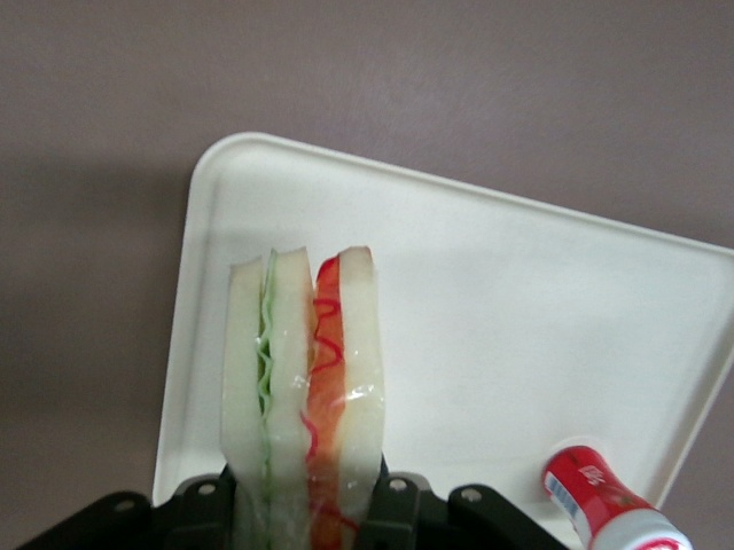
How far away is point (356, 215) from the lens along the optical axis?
26.5 cm

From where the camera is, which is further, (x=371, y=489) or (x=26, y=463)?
(x=26, y=463)

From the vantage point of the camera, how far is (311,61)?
0.790ft

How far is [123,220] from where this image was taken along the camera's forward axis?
250 millimetres

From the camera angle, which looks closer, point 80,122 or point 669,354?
point 80,122

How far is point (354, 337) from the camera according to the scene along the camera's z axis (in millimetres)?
132

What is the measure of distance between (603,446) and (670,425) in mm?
57

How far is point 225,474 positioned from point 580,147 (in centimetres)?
26.6

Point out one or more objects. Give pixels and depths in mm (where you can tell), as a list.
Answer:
- clear-wrapped white-bread wedge sandwich (304, 390)
- cream rectangular plastic tray (516, 332): 301 mm

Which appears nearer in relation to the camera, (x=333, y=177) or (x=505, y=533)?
(x=505, y=533)

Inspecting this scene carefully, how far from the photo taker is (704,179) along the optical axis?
29.2cm

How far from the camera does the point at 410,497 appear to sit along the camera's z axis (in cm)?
11.1

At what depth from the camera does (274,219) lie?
0.258 meters

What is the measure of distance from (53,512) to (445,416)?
26.9 centimetres

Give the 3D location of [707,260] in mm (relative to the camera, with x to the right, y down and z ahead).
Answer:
(235, -14, 308)

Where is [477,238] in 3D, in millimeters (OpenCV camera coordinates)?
(68, -26, 279)

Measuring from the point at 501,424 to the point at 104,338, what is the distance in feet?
0.883

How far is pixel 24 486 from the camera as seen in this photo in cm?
28.5
